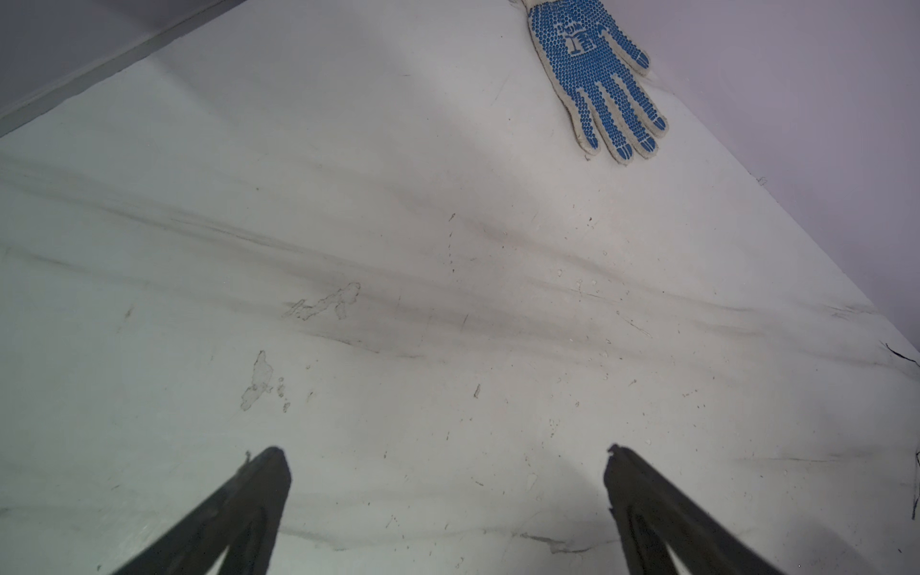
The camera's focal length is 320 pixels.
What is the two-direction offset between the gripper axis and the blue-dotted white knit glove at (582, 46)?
Go 134 mm right and 141 mm up.
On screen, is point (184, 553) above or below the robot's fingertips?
Point (184, 553) appears below the robot's fingertips in the 2D image.
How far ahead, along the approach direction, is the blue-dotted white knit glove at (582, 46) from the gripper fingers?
335 mm in the pointing direction.
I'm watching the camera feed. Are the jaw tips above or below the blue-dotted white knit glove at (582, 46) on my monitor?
The jaw tips appear below the blue-dotted white knit glove at (582, 46) in the frame.
